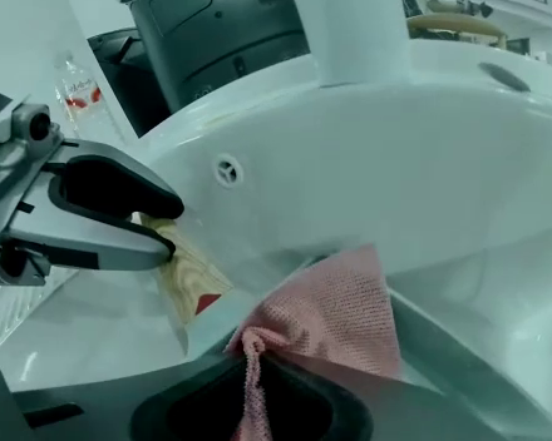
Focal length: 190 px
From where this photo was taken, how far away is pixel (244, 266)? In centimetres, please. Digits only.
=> 18.1
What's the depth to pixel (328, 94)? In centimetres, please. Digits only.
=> 8.7
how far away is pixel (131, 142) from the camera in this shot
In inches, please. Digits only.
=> 11.3
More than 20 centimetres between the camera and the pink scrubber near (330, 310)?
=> No.
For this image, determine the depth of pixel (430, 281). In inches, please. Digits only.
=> 4.0
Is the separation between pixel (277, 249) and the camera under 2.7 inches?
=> No.
